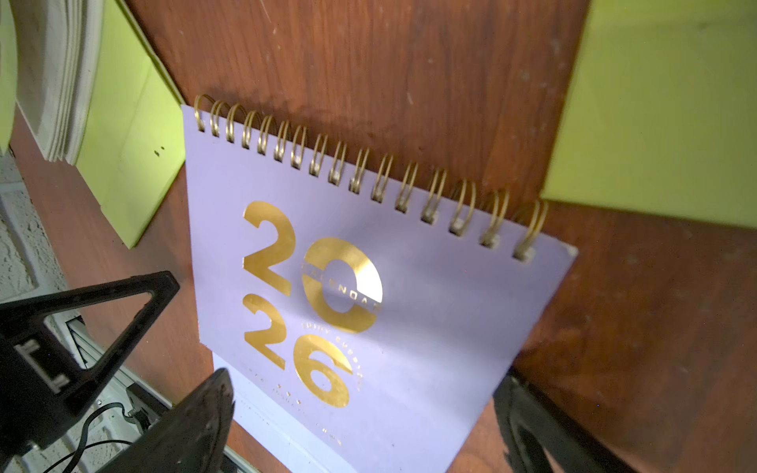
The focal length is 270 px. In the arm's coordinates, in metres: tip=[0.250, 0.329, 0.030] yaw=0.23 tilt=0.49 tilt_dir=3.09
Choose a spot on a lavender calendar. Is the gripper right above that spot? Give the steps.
Lavender calendar: pixel (366, 312)
Going straight down, the gripper lands at: (383, 358)
Error right in the picture ≈ -0.007 m
Error up in the picture ≈ 0.018 m
Picture right, in the arm's axes = (cos(yaw), sin(yaw)) = (cos(0.23), sin(0.23)) = (0.974, 0.228)
Picture up, in the arm's axes = (-sin(yaw), cos(yaw)) = (-0.228, 0.974)
Move = error right · picture right + error up · picture up = -0.007 · (0.974, 0.228) + 0.018 · (-0.228, 0.974) = (-0.011, 0.016) m
New position = tip + move = (0.250, 0.329) + (-0.011, 0.016) = (0.239, 0.345) m
Distance to move = √((-0.011)² + 0.016²) = 0.019 m
Lined up (within 0.02 m)? 0.019 < 0.02, so yes
